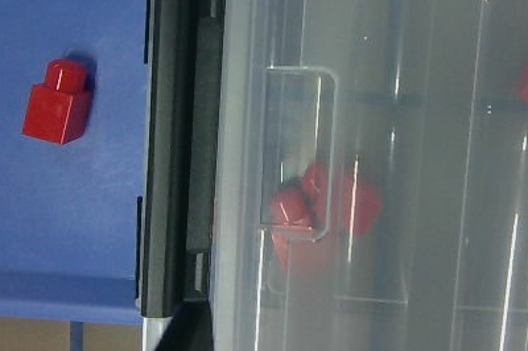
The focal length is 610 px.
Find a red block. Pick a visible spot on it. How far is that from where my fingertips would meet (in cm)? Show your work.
Where the fingertips would meet: at (395, 311), depth ≈ 16.0 cm
Red block: at (58, 103), depth ≈ 43.6 cm
Forward = object depth - fingertip depth = 43.6 - 16.0 = 27.6 cm
Right of the fingertips ≈ -21.8 cm
Down from the fingertips ≈ -4.9 cm
Straight-line distance = sqrt(forward^2 + right^2 + down^2) = sqrt(27.6^2 + (-21.8)^2 + (-4.9)^2) = 35.5 cm
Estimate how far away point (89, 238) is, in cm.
47.7
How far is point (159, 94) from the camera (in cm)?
28.9
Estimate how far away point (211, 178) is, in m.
0.306
